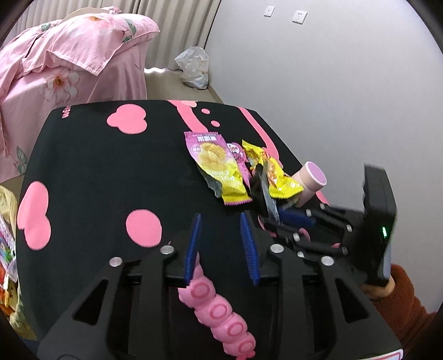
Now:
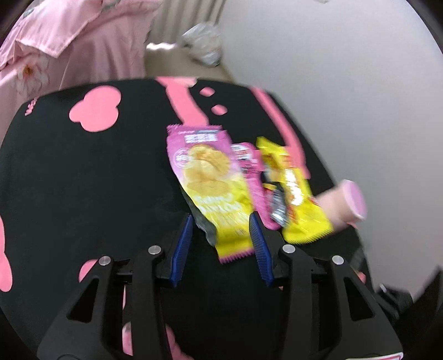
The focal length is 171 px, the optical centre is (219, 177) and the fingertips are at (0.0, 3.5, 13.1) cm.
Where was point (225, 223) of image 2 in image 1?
[227, 184]
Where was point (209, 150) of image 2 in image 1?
[212, 145]
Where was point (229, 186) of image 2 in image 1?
[227, 166]
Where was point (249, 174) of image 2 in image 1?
[239, 161]
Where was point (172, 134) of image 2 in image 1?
[188, 136]
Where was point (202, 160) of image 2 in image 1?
[208, 150]
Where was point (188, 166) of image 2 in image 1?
[200, 153]
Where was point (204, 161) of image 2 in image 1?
[210, 151]
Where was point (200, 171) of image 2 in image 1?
[208, 157]
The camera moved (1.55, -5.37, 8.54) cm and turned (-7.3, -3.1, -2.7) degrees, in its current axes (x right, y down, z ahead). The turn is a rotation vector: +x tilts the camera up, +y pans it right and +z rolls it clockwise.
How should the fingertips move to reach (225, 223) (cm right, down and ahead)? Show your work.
In image 1: (227, 184)
Lens distortion: small
Without the rotation = (227, 184) rotated by (7.3, 3.1, 2.7) degrees = (237, 163)
Shift in y = 163 - 223 = -60 px
Pixels from centre = 163 - 177 = -14 px
Depth = (focal length × move down - pixels from centre × move ahead) / shift = (171 × (-5.37) - (-14) × 8.54) / (-60) = (-918.27 - (-119.56)) / (-60) = -798.71 / (-60) = 13.3 cm
Right of the camera = (x - centre x) × depth / focal length = (225 - 219) × 13.3 / 171 = 0.5 cm
Down from the camera = (y - centre y) × depth / focal length = (223 - 177) × 13.3 / 171 = 3.6 cm
From the fingertips = (right, down, depth) - fingertips = (0.5, 3.6, 13.3) - (0.0, 3.5, 13.1) = (0.5, 0.1, 0.2) cm
Between the fingers? yes
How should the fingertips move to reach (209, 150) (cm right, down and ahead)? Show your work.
In image 1: (212, 145)
Lens distortion: small
Without the rotation = (212, 145) rotated by (7.3, 3.1, 2.7) degrees = (223, 122)
Shift in y = 122 - 150 = -28 px
Pixels from centre = 122 - 177 = -55 px
Depth = (focal length × move down - pixels from centre × move ahead) / shift = (171 × (-5.37) - (-55) × 8.54) / (-28) = (-918.27 - (-469.7)) / (-28) = -448.57 / (-28) = 16.0 cm
Right of the camera = (x - centre x) × depth / focal length = (209 - 219) × 16.0 / 171 = -0.9 cm
Down from the camera = (y - centre y) × depth / focal length = (150 - 177) × 16.0 / 171 = -2.5 cm
From the fingertips = (right, down, depth) - fingertips = (-0.9, -2.5, 16.0) - (0.0, 3.5, 13.1) = (-0.9, -6.0, 2.9) cm
Between the fingers? no
